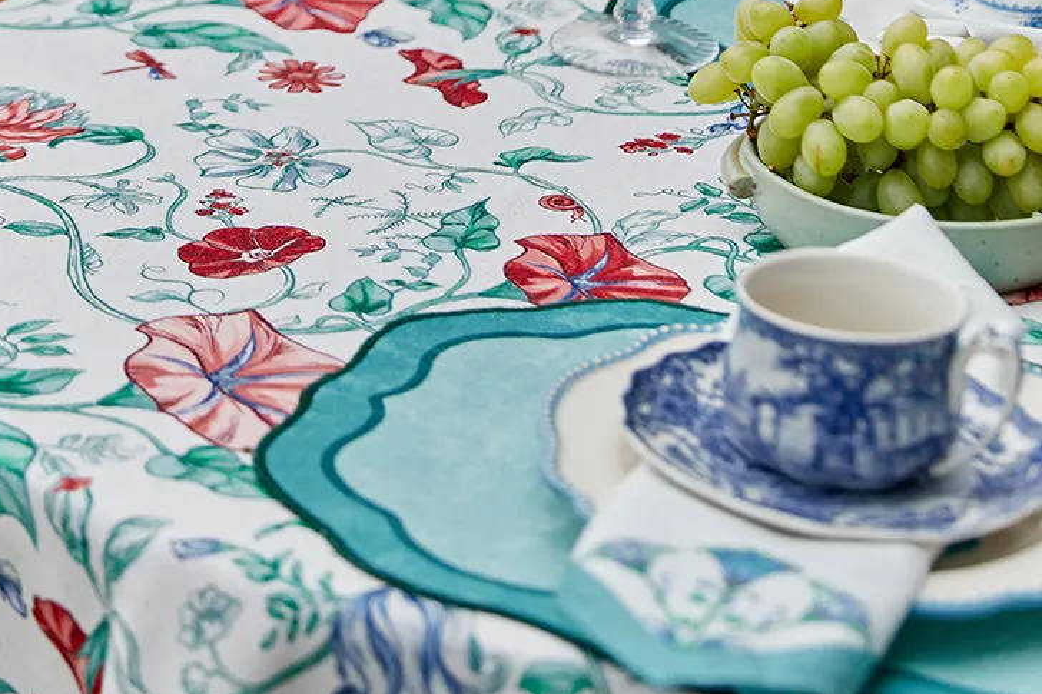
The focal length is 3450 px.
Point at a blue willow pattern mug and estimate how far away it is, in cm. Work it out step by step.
Position in the image: (856, 369)
Endpoints: (727, 349), (1016, 392)
Size in the image = sqrt((1016 - 727)^2 + (392 - 349)^2) = 292 px
Actual size: about 9.9 cm
Depth = focal length * actual size / size in the image = 3450 * 9.9 / 292 = 117.0 cm
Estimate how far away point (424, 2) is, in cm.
161.0
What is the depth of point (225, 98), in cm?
149.6
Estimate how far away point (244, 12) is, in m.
1.593
